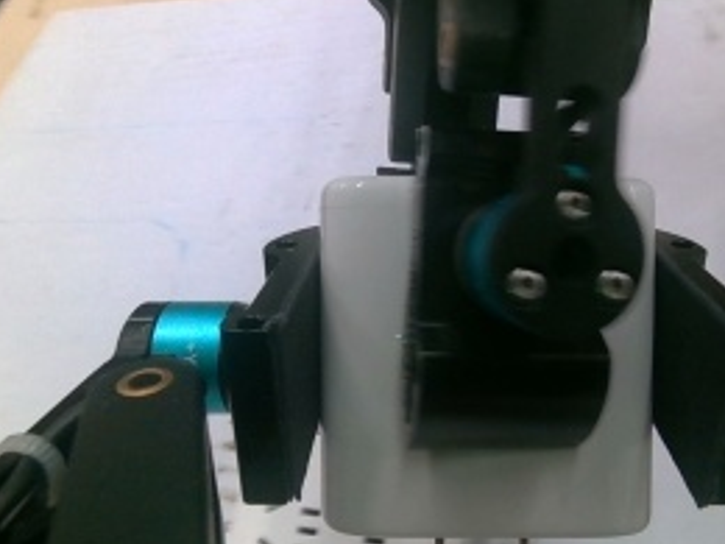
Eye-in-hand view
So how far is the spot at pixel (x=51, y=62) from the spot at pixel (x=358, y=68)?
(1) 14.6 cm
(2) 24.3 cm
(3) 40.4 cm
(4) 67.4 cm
(2) 24.3 cm
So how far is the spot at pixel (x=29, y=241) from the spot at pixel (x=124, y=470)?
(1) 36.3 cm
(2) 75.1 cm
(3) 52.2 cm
(1) 36.3 cm
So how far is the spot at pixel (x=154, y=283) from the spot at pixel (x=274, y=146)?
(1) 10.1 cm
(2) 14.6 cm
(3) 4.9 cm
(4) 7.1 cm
(1) 10.1 cm
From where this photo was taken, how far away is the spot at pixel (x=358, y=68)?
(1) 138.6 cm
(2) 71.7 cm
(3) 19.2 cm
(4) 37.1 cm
(4) 37.1 cm
